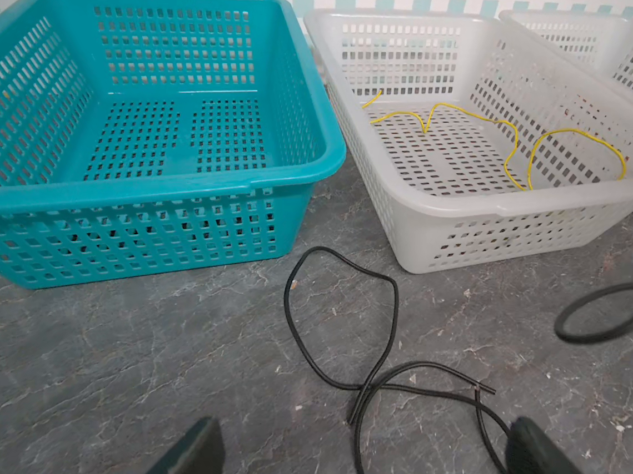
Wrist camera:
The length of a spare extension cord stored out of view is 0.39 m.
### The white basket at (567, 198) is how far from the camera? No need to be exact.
21 cm

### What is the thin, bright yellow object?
A wire or cable.

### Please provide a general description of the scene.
Perforated plastic baskets, one teal and the others white, stand on a dark grey, marble-patterned surface. A thin yellow wire lies in one of the white baskets, while black cables lie loosely on the surface in front. Dark, blurred gripper tips are visible along the bottom edge of the image.

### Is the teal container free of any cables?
Yes, it is empty.

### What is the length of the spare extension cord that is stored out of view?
The spare extension cord is 0.39 m long.

